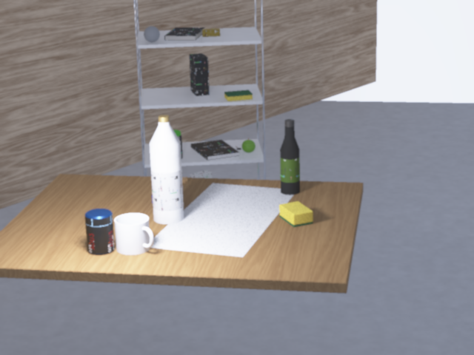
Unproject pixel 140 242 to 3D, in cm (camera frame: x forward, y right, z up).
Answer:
(282.6, -25.9, -17.6)

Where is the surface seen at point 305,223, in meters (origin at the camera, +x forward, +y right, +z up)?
(3.006, 0.195, -0.132)

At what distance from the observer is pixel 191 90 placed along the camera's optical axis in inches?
182.62

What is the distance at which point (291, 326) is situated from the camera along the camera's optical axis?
4.19 metres

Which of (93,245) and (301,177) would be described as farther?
(301,177)

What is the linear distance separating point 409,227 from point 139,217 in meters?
2.56

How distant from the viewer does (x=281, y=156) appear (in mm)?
3231

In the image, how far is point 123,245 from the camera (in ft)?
9.28

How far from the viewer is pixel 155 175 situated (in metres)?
3.01

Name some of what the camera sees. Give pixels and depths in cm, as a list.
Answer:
- mug (132, 234): 281.1 cm
- bottle (166, 174): 299.5 cm

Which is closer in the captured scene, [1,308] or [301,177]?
[1,308]

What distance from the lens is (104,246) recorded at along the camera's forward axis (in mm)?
2826

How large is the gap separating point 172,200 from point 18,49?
2736mm

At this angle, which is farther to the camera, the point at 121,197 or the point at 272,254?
the point at 121,197

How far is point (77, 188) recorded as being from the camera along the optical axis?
3.37 metres

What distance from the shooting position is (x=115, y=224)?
2.83m

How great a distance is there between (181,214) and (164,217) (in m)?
0.05

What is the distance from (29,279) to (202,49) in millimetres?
2353
